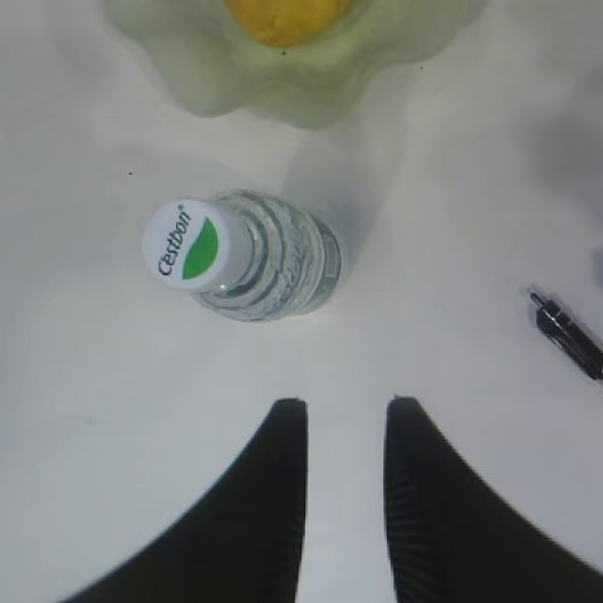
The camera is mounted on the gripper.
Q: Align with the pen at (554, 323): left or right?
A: right
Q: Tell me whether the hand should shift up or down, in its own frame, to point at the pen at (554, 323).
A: down
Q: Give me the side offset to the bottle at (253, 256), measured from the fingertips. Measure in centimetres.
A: left by 3.2
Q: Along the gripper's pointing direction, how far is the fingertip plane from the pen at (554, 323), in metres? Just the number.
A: 0.212
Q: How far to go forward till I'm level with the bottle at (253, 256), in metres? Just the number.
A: 0.110
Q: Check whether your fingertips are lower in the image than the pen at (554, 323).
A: yes
